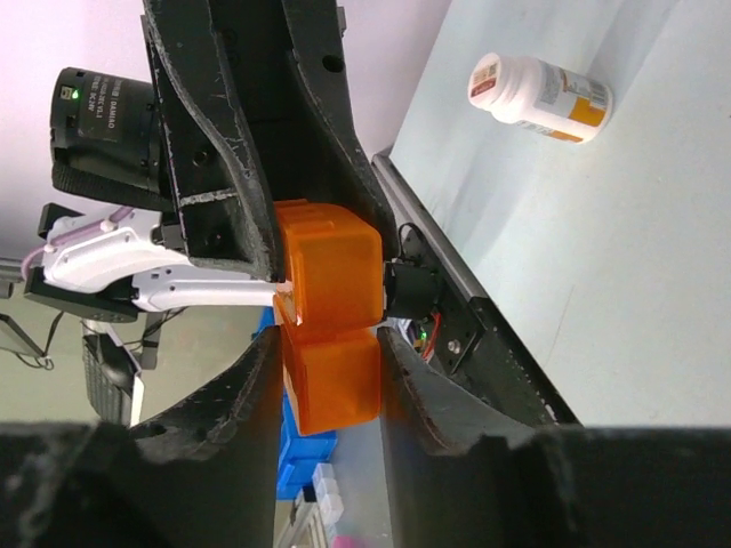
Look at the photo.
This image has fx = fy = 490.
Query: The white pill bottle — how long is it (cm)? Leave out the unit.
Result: 11.4
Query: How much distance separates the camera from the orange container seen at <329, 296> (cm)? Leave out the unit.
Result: 11.9
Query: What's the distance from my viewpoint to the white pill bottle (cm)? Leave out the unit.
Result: 35.8
